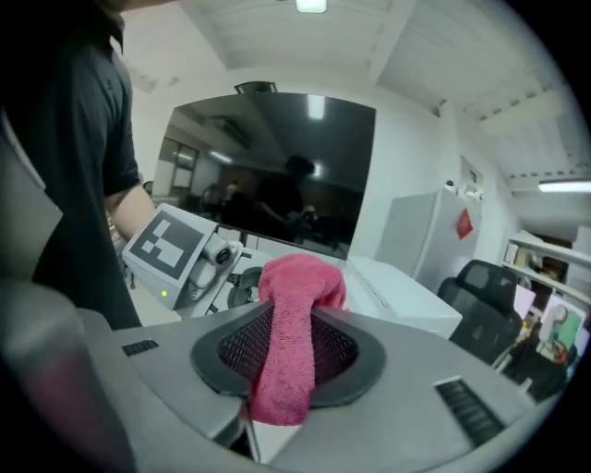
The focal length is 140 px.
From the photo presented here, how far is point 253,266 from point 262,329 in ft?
0.286

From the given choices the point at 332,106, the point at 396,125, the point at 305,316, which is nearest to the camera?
the point at 305,316

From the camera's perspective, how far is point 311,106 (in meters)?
0.486

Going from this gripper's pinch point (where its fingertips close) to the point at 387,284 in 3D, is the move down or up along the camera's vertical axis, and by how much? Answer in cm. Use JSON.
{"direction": "down", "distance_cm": 9.9}

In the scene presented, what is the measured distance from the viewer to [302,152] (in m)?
0.521

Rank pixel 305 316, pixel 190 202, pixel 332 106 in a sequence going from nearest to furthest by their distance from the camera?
pixel 305 316 < pixel 332 106 < pixel 190 202

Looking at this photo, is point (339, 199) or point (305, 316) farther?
point (339, 199)

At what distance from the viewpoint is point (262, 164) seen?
1.797 feet

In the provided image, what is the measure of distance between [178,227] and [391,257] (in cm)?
115.4

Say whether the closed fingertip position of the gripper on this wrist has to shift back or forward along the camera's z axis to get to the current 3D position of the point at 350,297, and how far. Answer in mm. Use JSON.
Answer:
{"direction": "forward", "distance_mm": 292}

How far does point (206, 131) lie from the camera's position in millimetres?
551

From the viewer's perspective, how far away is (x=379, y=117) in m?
0.954

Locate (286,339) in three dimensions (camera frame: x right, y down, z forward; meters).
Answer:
(-0.005, 0.074, 0.085)

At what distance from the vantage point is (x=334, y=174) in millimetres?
517

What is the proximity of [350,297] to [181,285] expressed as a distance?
43.3cm

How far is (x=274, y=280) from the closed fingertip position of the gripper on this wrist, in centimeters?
1.8

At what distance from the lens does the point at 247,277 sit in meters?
0.157

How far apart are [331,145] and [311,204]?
0.260 metres

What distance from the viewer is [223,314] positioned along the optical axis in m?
0.076

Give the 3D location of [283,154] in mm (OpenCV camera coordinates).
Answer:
(-39, -331, 531)

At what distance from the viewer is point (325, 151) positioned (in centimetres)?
50.8

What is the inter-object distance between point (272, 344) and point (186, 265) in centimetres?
9.7

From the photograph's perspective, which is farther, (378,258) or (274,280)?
(378,258)

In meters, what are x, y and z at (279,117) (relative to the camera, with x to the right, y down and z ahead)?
(-0.062, -0.518, 0.510)

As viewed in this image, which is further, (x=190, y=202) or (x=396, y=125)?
(x=396, y=125)

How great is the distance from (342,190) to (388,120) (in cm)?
122.8

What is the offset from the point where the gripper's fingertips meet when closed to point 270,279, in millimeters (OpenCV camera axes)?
(-12, -16, 5)
